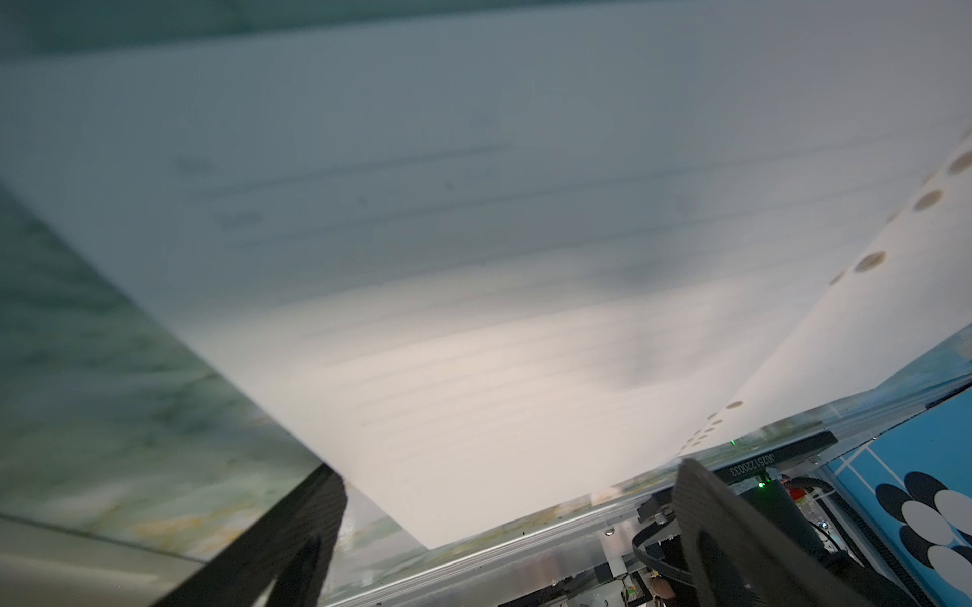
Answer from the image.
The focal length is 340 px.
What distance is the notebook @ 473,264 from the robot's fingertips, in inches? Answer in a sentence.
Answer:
The gap between the jaw tips and the notebook @ 473,264 is about 2.6 inches.
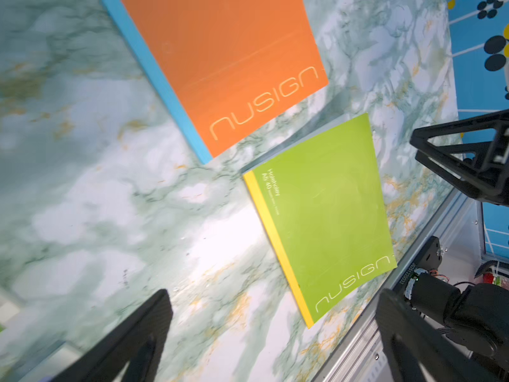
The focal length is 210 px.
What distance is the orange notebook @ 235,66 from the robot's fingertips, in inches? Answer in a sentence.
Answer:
The gap between the jaw tips and the orange notebook @ 235,66 is about 6.7 inches.
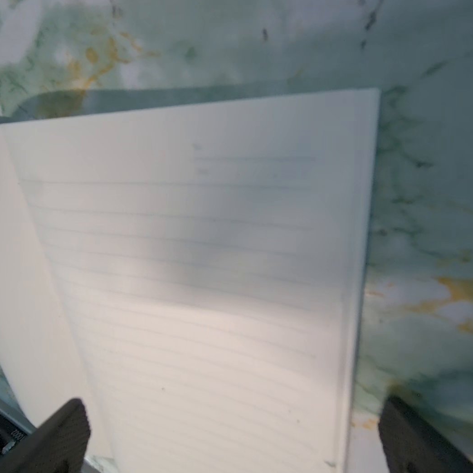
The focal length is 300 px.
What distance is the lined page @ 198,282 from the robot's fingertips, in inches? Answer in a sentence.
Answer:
The gap between the jaw tips and the lined page @ 198,282 is about 1.6 inches.
